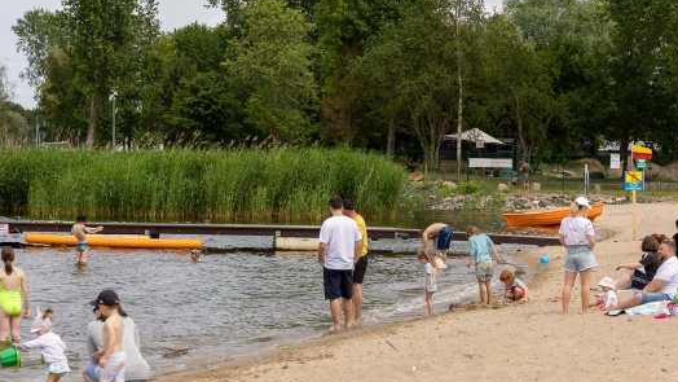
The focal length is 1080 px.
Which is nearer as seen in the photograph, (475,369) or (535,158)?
(475,369)

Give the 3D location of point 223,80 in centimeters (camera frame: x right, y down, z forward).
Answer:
(-852, -809, 7927)

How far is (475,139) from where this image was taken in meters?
64.3

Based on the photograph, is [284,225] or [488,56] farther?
[488,56]

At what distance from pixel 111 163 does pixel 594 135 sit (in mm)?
47680

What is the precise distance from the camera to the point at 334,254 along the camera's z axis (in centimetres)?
1578

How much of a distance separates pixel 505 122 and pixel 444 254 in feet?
168

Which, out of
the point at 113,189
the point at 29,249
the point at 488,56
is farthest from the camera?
the point at 488,56

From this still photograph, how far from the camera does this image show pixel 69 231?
31365 mm

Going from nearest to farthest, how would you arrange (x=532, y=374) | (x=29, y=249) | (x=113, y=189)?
(x=532, y=374) → (x=29, y=249) → (x=113, y=189)

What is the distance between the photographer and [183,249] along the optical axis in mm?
29803

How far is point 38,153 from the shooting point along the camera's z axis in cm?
3761

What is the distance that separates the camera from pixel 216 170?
36.2m

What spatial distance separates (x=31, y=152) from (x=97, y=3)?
1457 inches

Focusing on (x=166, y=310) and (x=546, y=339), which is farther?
(x=166, y=310)

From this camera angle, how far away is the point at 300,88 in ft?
245

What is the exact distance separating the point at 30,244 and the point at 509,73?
4061cm

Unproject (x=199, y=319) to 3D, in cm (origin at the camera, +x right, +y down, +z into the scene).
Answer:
(-248, 229, 1918)

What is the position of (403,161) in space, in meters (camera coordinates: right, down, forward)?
(4.06, -1.88, 68.09)

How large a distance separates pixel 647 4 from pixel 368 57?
2047 cm

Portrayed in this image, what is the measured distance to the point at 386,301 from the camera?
836 inches

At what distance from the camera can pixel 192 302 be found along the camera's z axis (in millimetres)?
21260

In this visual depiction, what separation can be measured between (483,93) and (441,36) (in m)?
4.31
